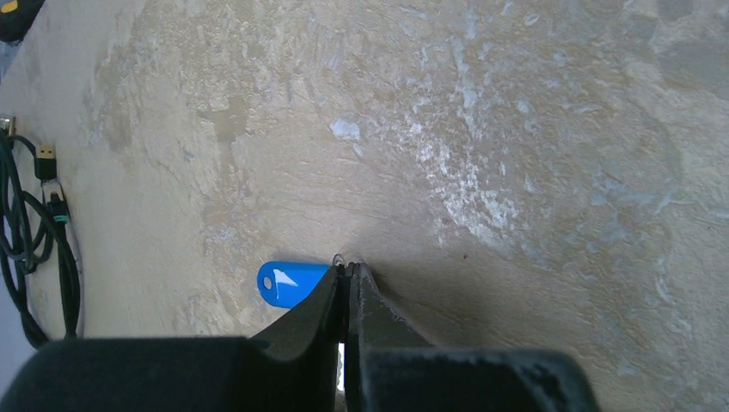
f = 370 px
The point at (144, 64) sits 9.7 inches from the camera.
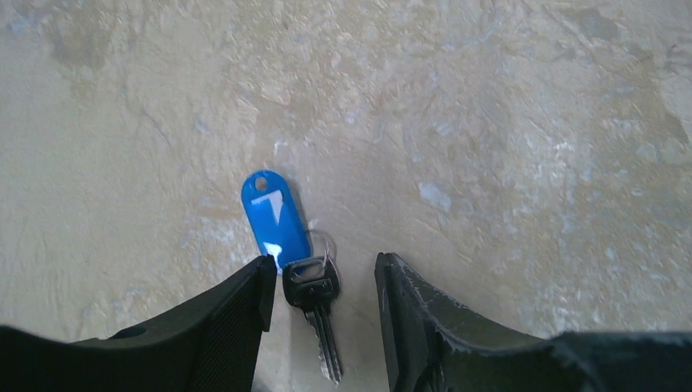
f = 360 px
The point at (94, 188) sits 7.4 inches from the camera.
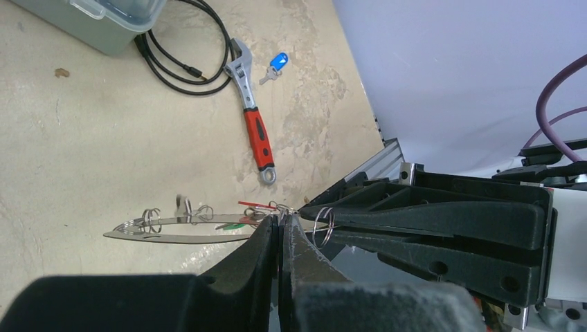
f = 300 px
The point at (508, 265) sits 5.9 inches from the camera.
